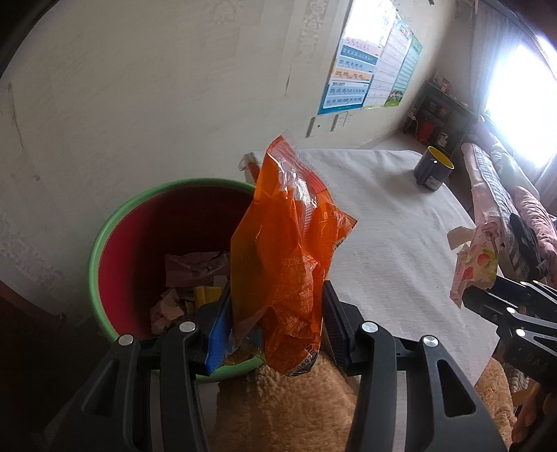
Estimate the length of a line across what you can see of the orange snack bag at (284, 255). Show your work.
Physical size ≈ 5.4 cm
Edges: (230, 240), (329, 269)
Size in pixels = sqrt((329 - 230)^2 + (269 - 240)^2) = 103 px
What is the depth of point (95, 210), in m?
0.302
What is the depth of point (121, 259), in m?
0.215
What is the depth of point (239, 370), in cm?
14.6
